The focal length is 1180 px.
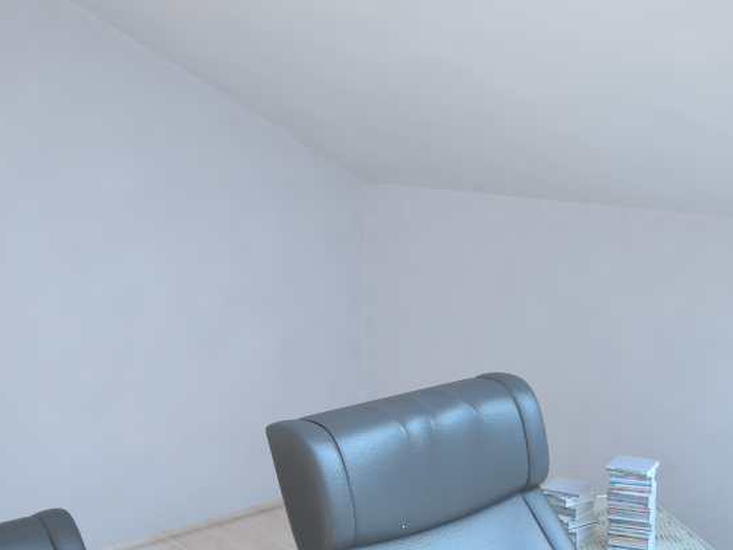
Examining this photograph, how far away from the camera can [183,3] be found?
409 cm

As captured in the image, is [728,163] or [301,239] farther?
[301,239]

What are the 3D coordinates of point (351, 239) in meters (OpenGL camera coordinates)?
(-0.07, 0.17, -5.62)

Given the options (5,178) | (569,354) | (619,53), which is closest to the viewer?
(619,53)

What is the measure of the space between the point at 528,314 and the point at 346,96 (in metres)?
1.22

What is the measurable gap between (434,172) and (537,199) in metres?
0.47

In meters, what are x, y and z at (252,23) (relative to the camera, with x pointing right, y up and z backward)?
(-0.39, 0.85, -4.03)

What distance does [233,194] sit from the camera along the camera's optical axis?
5.14m

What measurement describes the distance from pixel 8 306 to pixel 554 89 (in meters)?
2.26

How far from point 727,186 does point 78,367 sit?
2.59m

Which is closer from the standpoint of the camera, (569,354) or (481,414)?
(481,414)

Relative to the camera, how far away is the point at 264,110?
199 inches

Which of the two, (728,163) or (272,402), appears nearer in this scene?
(728,163)

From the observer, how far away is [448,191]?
5.20m

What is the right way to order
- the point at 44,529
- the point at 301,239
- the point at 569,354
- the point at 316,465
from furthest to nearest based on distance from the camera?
1. the point at 301,239
2. the point at 569,354
3. the point at 44,529
4. the point at 316,465

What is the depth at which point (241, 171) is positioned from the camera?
516 cm

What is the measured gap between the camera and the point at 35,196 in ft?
14.9

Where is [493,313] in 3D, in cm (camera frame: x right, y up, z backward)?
(55, -17, -507)

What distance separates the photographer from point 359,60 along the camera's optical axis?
13.1ft

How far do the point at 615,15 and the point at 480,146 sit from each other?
4.80ft

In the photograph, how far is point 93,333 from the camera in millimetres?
4771

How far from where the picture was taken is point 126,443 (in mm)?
4936

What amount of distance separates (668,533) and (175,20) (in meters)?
2.50
